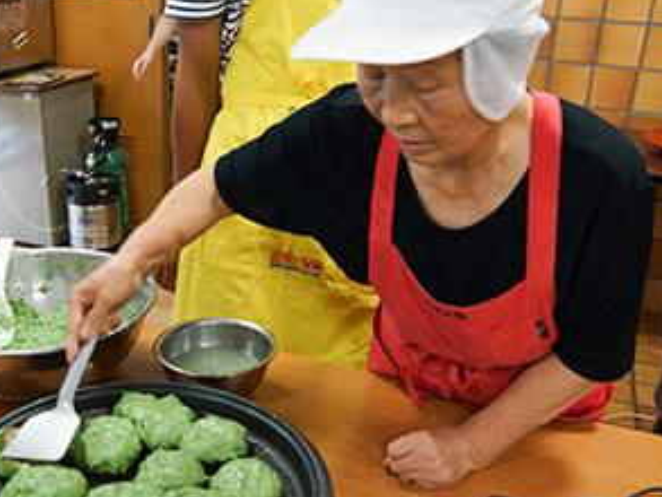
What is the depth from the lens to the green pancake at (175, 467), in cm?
106.9
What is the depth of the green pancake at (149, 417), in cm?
115.9
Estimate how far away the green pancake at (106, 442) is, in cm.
110.3
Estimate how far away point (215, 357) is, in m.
1.458
